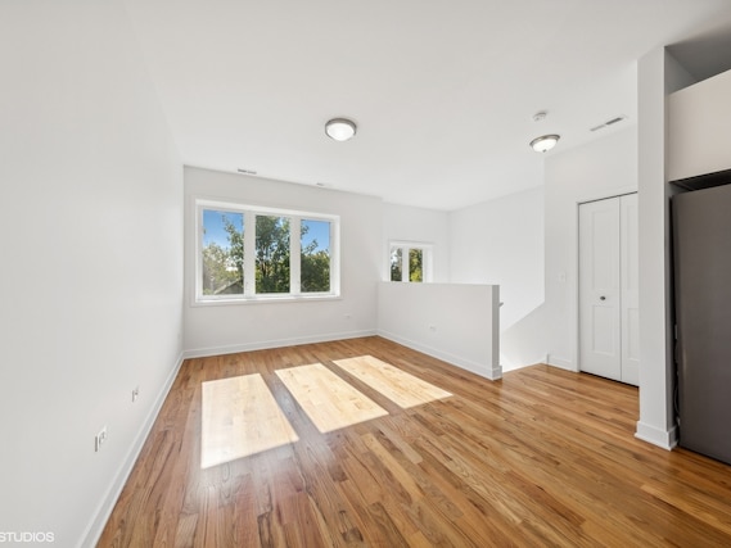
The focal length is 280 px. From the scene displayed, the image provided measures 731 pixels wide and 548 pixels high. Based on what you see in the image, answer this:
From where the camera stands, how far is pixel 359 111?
8.40ft

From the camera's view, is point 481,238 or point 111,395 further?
point 481,238

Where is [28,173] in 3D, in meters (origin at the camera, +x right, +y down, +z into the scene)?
(-1.09, -0.32, 0.88)

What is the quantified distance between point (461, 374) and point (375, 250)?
2.74 metres

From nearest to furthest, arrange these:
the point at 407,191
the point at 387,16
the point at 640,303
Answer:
the point at 387,16, the point at 640,303, the point at 407,191

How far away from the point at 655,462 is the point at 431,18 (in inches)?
120

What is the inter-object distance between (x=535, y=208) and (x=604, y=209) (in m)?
1.76

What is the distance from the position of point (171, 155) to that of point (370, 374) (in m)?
3.24

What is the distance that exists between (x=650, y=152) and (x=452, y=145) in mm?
1732

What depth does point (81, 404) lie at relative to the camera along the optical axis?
1154mm

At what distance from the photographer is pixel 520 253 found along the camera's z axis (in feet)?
16.8

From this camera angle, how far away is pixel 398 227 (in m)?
6.01

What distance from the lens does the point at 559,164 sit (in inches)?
139

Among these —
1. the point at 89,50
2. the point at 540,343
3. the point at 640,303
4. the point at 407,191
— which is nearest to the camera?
the point at 89,50

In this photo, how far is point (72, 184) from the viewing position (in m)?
1.10

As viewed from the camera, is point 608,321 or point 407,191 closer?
point 608,321

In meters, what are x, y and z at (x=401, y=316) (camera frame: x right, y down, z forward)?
(0.59, 0.70, 4.63)

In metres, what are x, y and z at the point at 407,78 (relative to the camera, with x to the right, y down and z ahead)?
(0.32, -1.50, 2.15)

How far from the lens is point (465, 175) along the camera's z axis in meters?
4.28

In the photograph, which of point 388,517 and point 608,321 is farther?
point 608,321

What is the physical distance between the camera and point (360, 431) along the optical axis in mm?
2094

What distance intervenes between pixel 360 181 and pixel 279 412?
3452 mm

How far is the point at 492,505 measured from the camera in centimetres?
144
